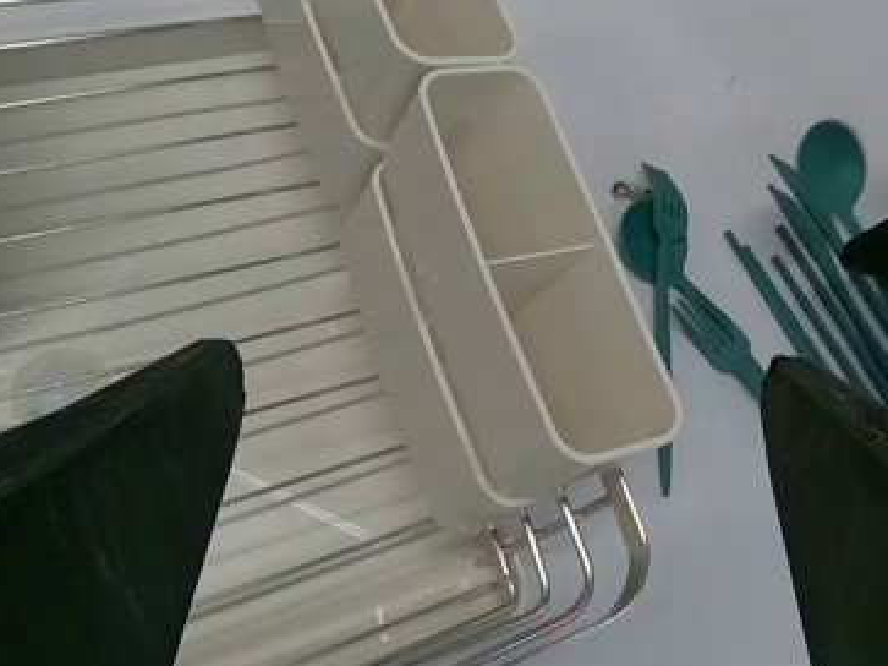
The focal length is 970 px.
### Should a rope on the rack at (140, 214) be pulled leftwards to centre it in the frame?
no

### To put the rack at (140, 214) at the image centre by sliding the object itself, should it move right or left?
right

